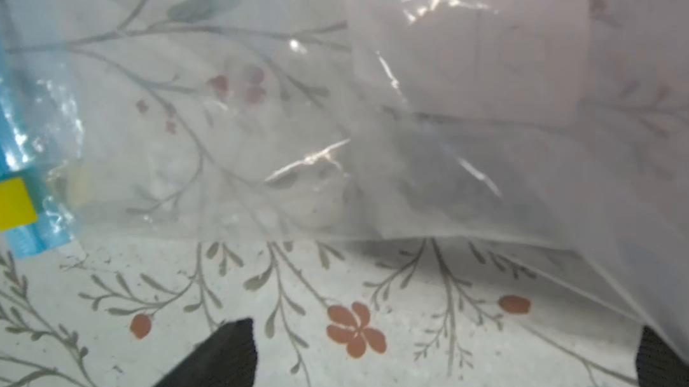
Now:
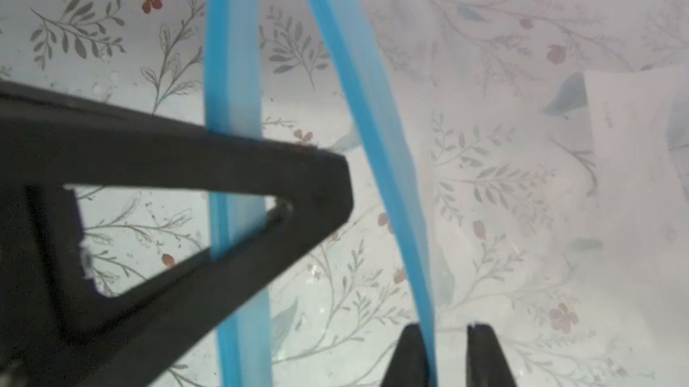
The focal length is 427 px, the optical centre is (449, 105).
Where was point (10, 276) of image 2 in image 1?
moved
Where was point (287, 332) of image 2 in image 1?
out of view
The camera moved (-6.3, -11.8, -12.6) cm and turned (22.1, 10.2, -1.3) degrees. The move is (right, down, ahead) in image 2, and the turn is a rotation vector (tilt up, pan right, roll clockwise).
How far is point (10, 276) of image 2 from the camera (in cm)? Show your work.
Match in image 1: it moved, so can't triangulate
Depth by eye ~ 7.0 cm
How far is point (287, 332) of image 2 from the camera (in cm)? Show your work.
Match in image 1: out of view, so can't triangulate
Depth by eye ~ 23.2 cm
